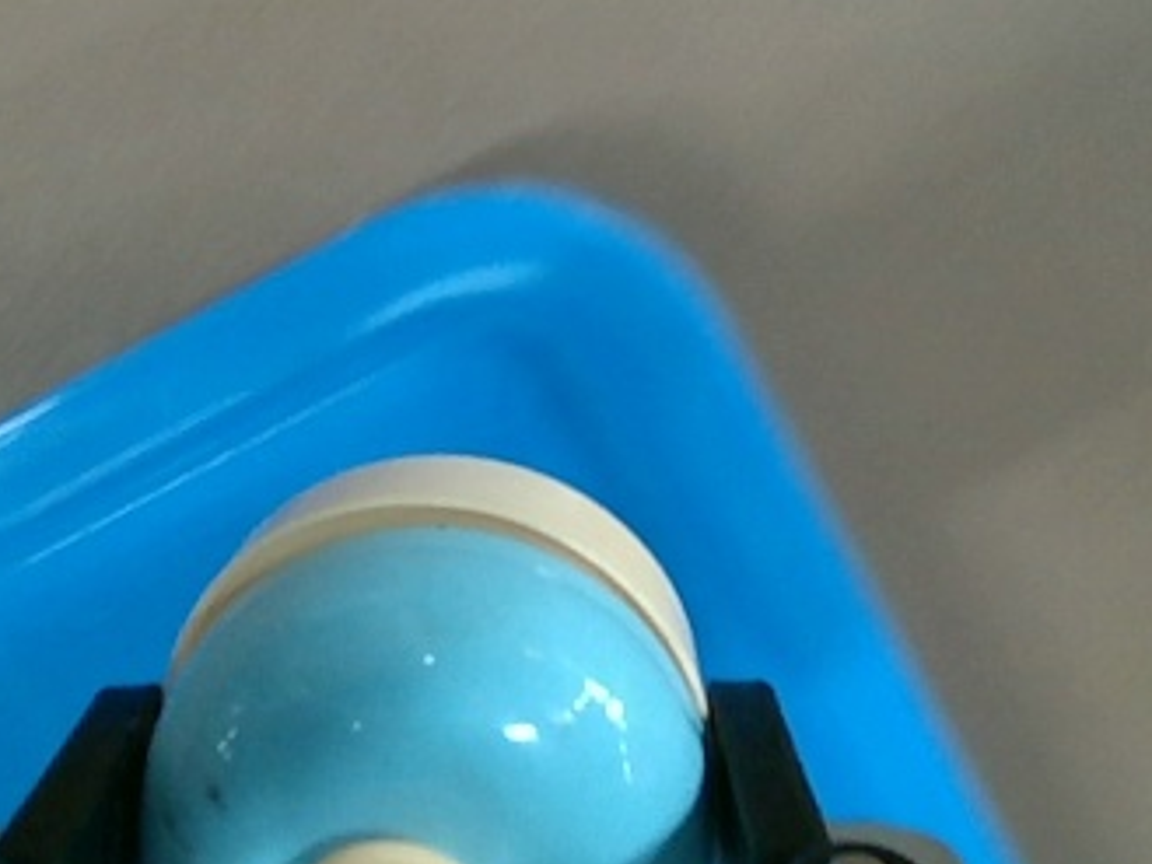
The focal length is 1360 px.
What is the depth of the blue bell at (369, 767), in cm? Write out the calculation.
Real size ≈ 5.3 cm
Opposite edges: (148, 767), (705, 767)
Apparent size = 705 - 148 = 557 px
Depth = focal length * real size / apparent size = 1360 * 5.3 / 557 = 12.9 cm
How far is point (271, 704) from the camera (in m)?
0.12
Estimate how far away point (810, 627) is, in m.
0.19
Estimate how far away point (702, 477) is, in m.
0.19
